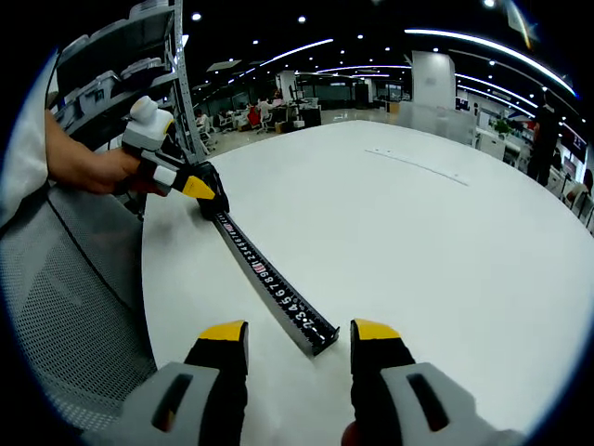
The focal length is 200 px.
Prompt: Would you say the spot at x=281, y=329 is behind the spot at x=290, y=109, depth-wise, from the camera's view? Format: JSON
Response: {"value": false}

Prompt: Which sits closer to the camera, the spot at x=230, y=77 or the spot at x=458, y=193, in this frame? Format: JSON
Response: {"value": "spot at x=458, y=193"}

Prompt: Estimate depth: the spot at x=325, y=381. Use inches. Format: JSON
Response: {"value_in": 4.4}

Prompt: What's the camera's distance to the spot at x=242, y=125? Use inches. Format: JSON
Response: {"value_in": 194.5}

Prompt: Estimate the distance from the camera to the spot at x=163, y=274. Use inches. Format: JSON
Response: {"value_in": 8.3}

